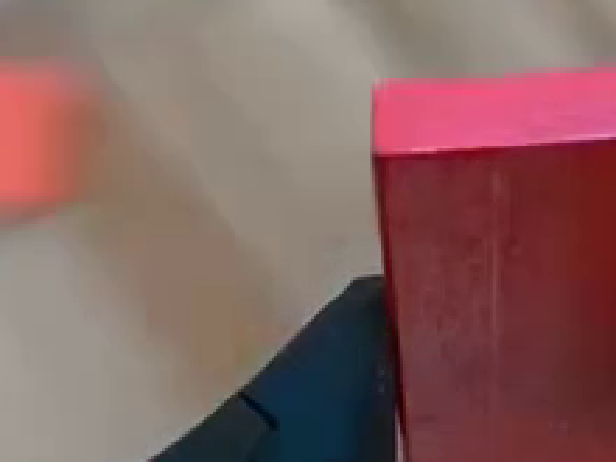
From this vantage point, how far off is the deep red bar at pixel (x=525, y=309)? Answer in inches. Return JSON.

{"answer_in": 4}

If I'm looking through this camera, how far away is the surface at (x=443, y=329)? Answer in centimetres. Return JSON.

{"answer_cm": 9}

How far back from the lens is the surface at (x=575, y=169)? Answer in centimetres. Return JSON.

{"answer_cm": 8}

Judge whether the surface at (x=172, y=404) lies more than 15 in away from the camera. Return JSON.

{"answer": false}

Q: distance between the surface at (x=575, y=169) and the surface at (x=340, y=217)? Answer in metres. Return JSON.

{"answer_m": 0.16}

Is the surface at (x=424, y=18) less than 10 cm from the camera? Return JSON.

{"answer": false}

